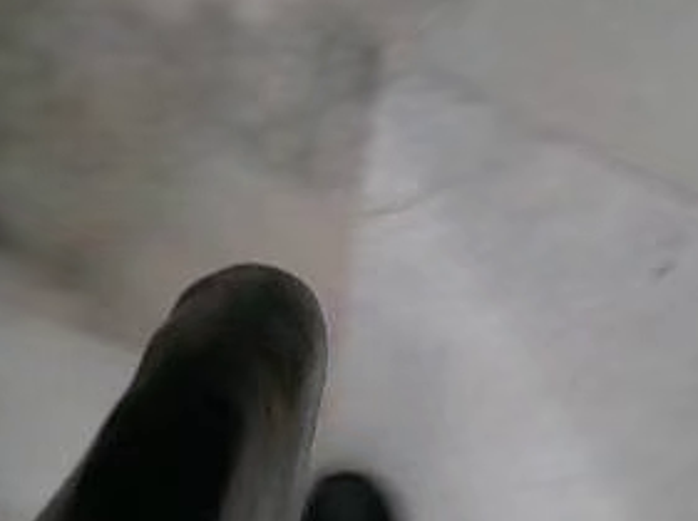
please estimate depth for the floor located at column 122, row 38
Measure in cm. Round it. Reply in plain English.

The floor located at column 122, row 38 has a depth from the camera of 66 centimeters.

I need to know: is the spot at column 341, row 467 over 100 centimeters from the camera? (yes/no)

No.

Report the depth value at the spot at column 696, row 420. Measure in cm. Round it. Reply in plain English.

The spot at column 696, row 420 has a depth from the camera of 62 centimeters.

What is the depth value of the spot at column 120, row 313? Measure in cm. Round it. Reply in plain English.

The z-distance from the camera to the spot at column 120, row 313 is 65 centimeters.

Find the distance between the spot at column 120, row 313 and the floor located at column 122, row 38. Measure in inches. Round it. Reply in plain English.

distance from the spot at column 120, row 313 to the floor located at column 122, row 38 is roughly 7 inches

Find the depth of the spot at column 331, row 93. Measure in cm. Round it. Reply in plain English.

The spot at column 331, row 93 is at a depth of 65 centimeters.

